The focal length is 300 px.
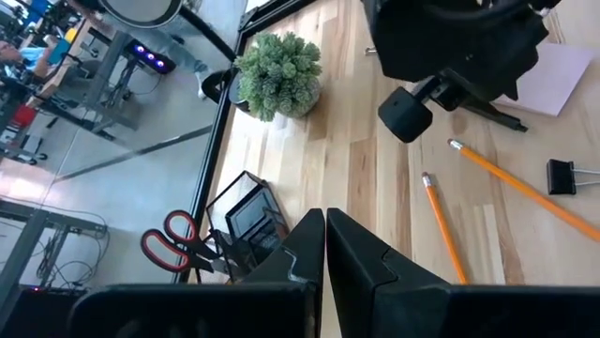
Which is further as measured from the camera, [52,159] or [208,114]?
[52,159]

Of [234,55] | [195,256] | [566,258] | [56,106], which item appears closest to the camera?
[566,258]

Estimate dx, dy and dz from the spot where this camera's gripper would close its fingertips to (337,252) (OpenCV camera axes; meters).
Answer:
(0.000, 0.003, -0.027)

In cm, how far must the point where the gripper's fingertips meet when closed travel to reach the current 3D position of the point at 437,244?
27.5

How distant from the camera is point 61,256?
8.593 ft

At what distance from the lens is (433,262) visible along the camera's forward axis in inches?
13.07

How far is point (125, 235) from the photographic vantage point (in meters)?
2.483

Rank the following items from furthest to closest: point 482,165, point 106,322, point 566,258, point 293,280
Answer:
point 482,165 → point 566,258 → point 293,280 → point 106,322

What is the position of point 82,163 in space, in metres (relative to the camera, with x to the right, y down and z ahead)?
(-2.767, -0.100, 3.783)

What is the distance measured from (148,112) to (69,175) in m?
1.628

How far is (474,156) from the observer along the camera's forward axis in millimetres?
346

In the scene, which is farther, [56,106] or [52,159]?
[52,159]

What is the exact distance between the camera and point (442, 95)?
0.275 meters

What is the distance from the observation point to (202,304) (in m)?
0.034

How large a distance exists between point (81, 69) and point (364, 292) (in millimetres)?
3687

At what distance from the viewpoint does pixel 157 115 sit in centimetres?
307.5

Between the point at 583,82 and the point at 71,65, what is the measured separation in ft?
11.530

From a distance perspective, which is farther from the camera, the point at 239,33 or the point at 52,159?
the point at 52,159

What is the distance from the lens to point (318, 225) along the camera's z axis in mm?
87

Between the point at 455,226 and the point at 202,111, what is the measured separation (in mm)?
2532

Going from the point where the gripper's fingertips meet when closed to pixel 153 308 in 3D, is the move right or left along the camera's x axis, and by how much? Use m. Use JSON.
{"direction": "left", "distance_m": 0.027}

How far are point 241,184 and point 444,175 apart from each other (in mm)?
351

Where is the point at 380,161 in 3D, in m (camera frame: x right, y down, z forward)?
(0.108, -0.014, 0.422)

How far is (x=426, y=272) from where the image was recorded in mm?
63

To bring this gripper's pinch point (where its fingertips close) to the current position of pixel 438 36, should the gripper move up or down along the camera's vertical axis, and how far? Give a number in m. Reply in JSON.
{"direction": "up", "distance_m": 0.101}

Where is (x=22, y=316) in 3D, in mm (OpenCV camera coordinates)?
(-1886, 976, 2031)

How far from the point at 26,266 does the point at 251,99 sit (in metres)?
2.811
